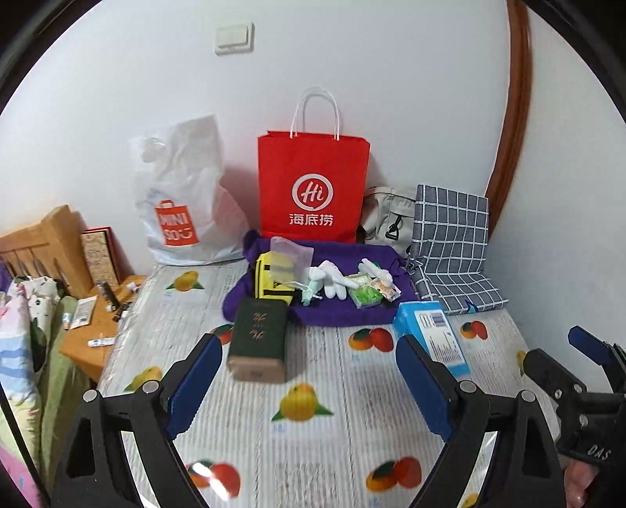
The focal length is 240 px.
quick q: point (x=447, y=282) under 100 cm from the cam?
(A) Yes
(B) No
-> A
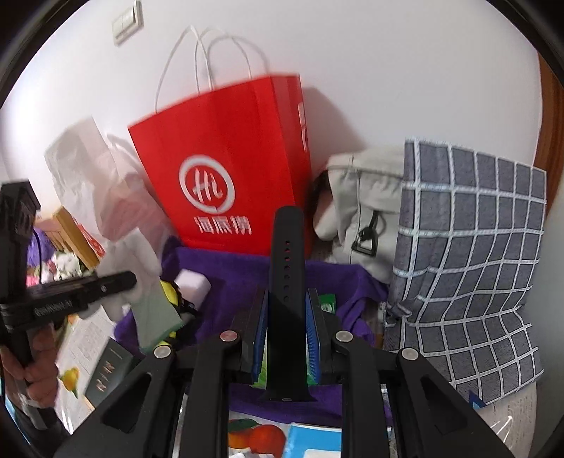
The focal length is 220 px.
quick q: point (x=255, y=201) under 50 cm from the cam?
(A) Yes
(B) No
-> A
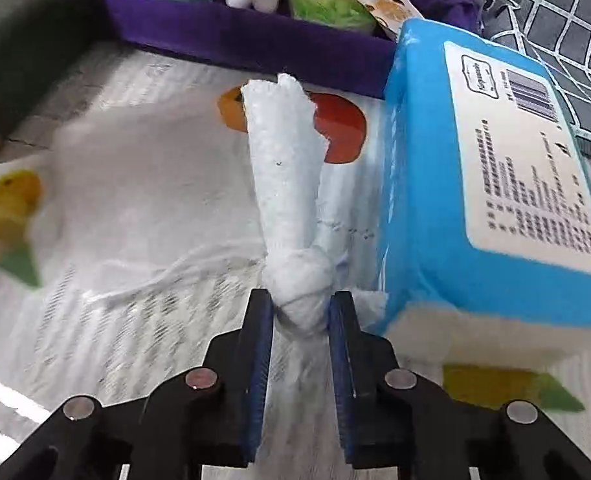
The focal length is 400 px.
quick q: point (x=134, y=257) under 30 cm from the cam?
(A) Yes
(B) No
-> A
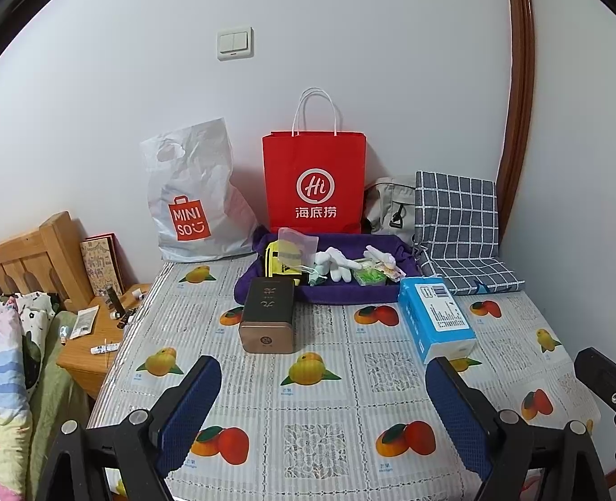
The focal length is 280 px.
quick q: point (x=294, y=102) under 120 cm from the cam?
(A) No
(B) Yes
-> B
